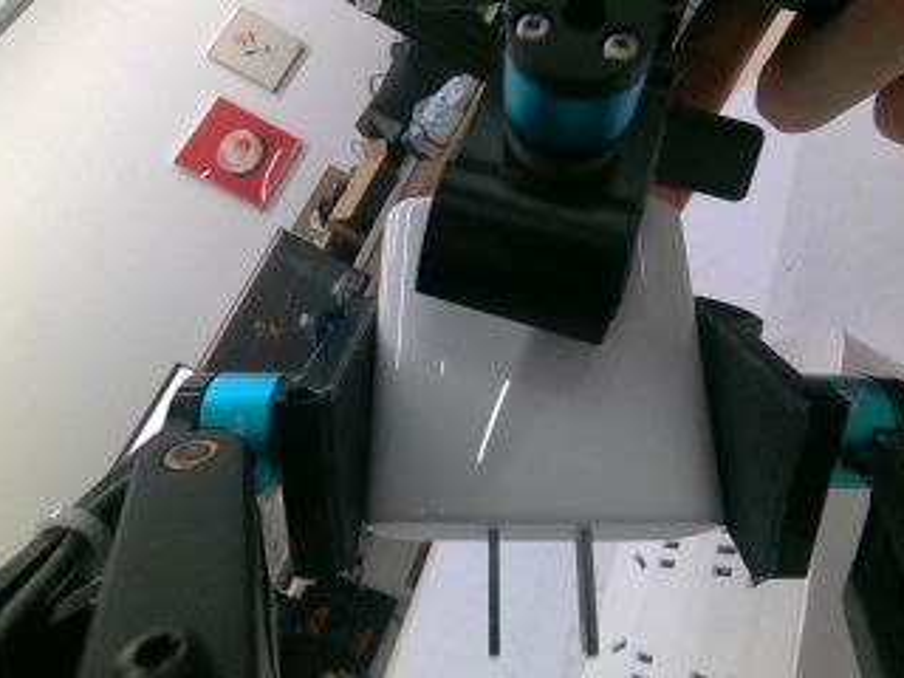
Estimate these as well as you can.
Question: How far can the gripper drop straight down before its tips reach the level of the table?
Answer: approx. 127 millimetres

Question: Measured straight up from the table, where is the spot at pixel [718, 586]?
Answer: approx. 32 millimetres

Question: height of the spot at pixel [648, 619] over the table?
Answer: approx. 32 millimetres

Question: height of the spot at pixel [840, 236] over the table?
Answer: approx. 0 millimetres

